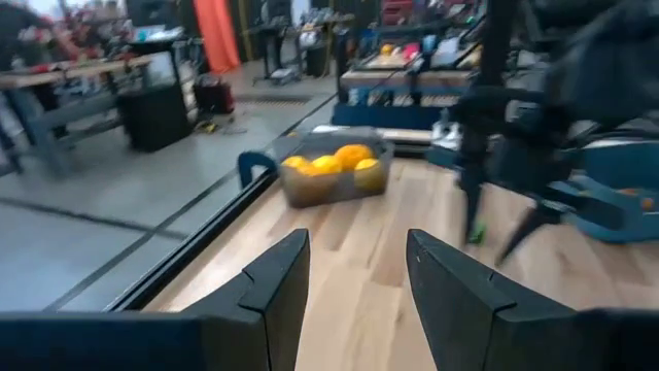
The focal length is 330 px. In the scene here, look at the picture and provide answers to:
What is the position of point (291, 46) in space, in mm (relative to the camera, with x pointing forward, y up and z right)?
(5471, 2323, -654)

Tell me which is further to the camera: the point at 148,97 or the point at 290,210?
the point at 148,97

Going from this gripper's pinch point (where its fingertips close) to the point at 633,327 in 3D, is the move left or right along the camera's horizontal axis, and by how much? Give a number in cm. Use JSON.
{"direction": "right", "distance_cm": 2.2}

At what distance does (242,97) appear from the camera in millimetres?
5136

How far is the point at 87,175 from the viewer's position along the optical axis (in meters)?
2.95

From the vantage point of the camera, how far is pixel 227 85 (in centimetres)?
421.7

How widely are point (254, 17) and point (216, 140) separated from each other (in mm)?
2499

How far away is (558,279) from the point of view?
378 mm

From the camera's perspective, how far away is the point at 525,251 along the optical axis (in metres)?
0.42

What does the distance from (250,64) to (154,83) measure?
7.285ft

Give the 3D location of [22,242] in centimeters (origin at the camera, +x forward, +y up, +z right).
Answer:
(208.4, -34.3, -195.3)

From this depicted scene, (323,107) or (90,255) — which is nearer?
(90,255)

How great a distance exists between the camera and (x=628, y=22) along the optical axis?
0.23m

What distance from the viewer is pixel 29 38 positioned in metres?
2.91

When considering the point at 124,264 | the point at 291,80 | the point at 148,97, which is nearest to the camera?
the point at 124,264

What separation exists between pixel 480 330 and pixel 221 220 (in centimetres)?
48.5

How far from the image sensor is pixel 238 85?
5455mm

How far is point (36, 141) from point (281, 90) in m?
3.26

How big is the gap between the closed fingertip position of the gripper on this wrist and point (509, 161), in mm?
238

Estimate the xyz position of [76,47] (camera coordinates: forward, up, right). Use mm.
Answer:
(3157, 1342, -2440)

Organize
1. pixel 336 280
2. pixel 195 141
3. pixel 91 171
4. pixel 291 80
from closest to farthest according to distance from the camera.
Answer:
1. pixel 336 280
2. pixel 91 171
3. pixel 195 141
4. pixel 291 80

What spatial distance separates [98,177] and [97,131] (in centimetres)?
74.5

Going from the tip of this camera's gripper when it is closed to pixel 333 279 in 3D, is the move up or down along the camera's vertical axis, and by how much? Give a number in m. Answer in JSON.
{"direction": "down", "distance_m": 0.091}

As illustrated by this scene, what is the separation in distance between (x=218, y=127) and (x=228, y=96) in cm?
49.8

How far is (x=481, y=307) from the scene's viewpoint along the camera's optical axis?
0.06 meters

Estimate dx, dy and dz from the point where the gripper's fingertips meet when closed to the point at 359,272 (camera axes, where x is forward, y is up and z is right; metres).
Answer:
(0.300, -0.084, 0.024)

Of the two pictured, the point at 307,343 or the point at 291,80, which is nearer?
the point at 307,343
